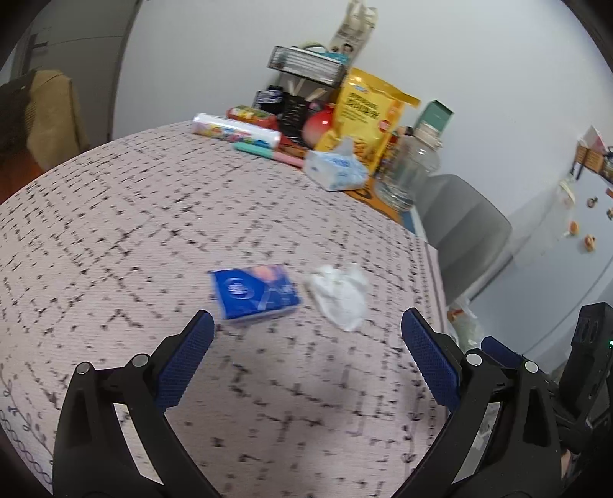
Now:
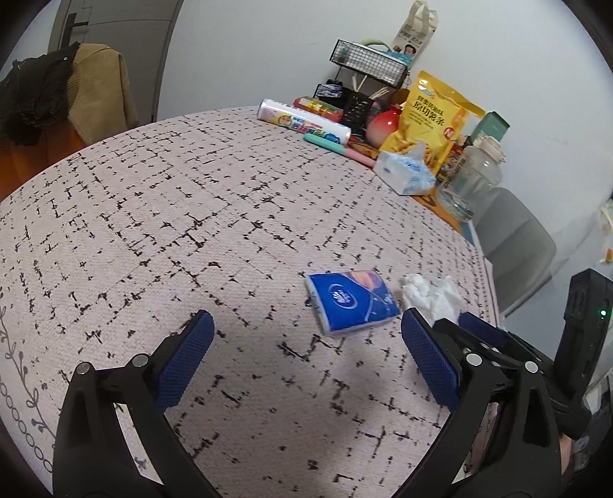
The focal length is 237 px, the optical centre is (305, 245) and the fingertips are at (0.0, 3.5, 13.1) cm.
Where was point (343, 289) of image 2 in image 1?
[242, 282]
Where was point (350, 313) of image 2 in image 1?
[244, 303]
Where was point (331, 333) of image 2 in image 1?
[228, 321]
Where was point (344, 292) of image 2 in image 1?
[243, 285]
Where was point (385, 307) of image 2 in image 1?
[281, 297]
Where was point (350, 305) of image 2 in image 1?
[246, 296]
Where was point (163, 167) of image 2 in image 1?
[102, 189]
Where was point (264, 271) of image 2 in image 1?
[176, 271]
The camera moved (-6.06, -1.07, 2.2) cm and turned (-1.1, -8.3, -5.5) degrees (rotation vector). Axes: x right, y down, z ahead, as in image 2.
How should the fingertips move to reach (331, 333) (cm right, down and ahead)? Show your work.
In image 1: (228, 321)
Lens distortion: too large to triangulate
Depth by eye ≈ 16.2 cm
Right of the camera ≈ 1.8 cm
Down from the camera ≈ 6.3 cm
From the fingertips = (right, down, depth) − fingertips = (1.8, 6.3, 16.2) − (0.0, 3.5, 13.1) = (1.8, 2.8, 3.1) cm
Would the fingertips close on that exact spot? no
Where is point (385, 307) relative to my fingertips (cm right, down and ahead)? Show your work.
In image 1: (281, 297)
Lens distortion: too large to triangulate
Depth by eye ≈ 18.3 cm
Right of the camera ≈ 6.6 cm
Down from the camera ≈ 5.2 cm
From the fingertips = (right, down, depth) − fingertips = (6.6, 5.2, 18.3) − (0.0, 3.5, 13.1) = (6.6, 1.7, 5.2) cm
Would the fingertips close on that exact spot? no
